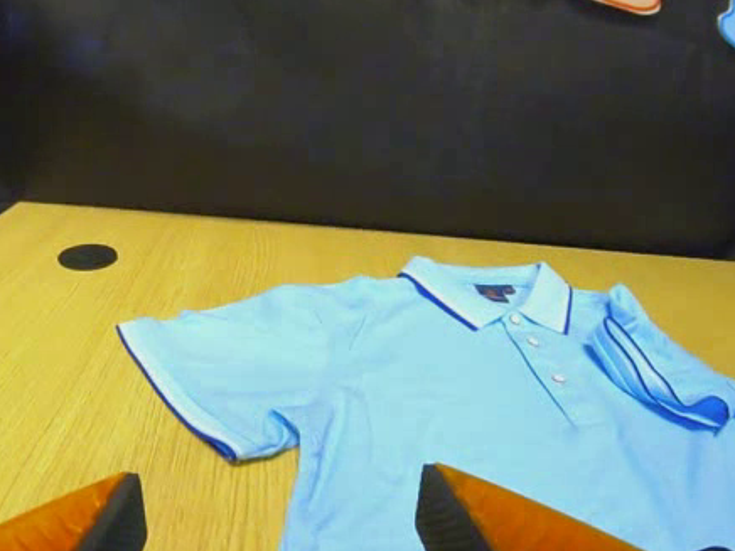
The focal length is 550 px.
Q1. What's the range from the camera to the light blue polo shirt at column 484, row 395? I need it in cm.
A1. 33.2 cm

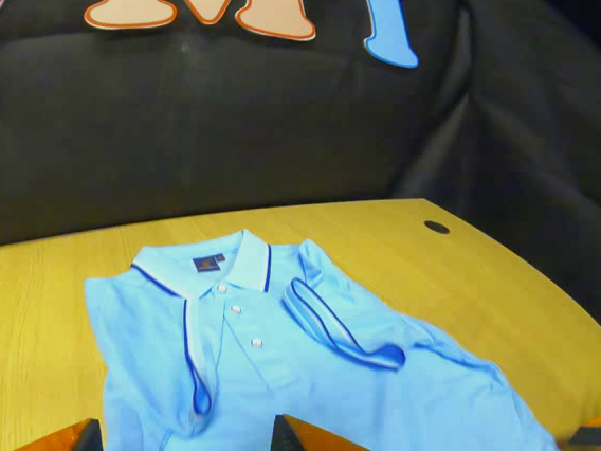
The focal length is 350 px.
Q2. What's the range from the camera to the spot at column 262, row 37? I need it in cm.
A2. 42.6 cm

